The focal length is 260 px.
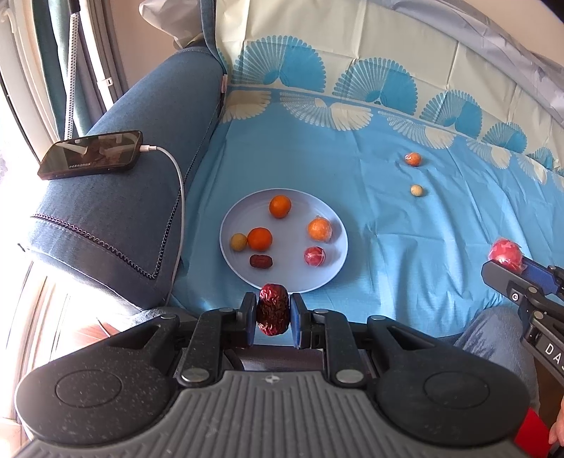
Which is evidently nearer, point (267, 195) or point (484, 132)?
point (267, 195)

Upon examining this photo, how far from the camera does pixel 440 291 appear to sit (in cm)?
38.3

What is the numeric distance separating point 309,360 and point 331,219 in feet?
0.763

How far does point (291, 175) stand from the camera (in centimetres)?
52.3

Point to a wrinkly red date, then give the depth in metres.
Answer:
[273, 314], 0.139 metres

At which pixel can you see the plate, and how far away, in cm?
(335,268), 38.6 cm

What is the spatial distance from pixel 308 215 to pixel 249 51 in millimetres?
503

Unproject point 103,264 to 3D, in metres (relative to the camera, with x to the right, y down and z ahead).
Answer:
(-0.187, 0.032, 0.241)

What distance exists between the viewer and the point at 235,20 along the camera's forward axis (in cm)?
53.2

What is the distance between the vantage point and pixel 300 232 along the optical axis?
43.5 cm

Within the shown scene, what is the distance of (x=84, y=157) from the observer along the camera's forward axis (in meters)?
0.279

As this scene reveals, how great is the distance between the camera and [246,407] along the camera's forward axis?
4.9cm

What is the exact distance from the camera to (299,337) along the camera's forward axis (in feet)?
0.342

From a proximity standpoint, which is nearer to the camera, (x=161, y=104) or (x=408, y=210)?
(x=161, y=104)

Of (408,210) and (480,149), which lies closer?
(408,210)

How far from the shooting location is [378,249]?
1.412 feet

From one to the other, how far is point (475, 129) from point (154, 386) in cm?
106.8

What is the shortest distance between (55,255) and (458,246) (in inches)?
25.71

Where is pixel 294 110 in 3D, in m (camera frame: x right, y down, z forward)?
(0.056, -0.347, 0.668)
